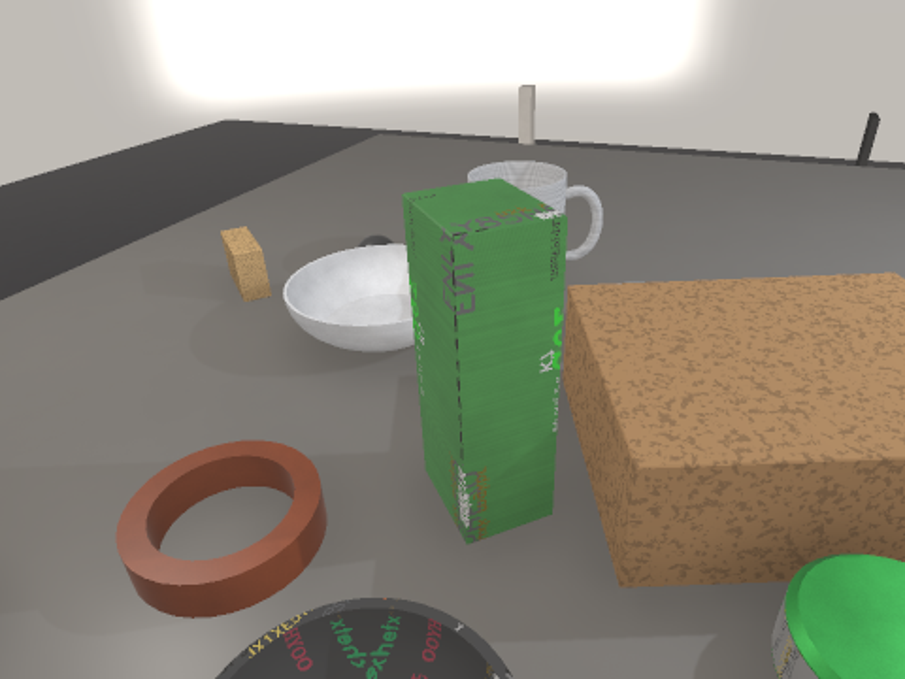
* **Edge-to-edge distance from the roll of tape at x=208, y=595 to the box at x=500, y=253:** 6.3cm
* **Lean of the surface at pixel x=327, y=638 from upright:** 20°
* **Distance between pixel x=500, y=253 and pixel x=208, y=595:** 20.9cm
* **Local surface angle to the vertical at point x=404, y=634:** 22°
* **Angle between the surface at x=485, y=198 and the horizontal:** 0°
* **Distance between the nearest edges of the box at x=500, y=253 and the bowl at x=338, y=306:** 10.6cm
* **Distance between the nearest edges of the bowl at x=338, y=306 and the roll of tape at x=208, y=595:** 10.7cm
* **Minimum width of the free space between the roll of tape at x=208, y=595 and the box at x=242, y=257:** 24.4cm
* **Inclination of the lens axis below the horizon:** 30°
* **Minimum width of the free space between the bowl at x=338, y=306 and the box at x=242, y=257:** 5.9cm
